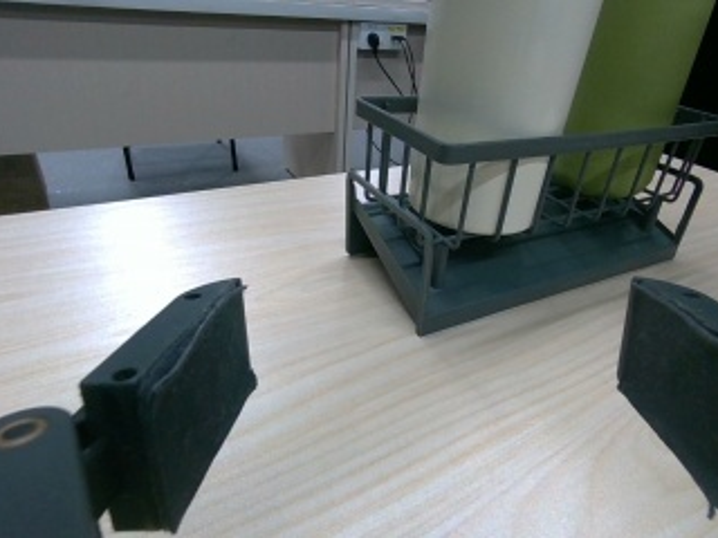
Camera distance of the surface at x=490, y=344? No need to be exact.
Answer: The depth of the surface at x=490, y=344 is 0.26 m.
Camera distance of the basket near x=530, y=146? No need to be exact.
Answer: The depth of the basket near x=530, y=146 is 0.23 m.
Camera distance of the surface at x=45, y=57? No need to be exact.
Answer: The depth of the surface at x=45, y=57 is 1.22 m.
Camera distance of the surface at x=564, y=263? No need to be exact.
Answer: The depth of the surface at x=564, y=263 is 0.30 m.
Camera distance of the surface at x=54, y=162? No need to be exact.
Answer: The depth of the surface at x=54, y=162 is 2.12 m.
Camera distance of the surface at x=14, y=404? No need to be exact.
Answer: The depth of the surface at x=14, y=404 is 0.21 m.
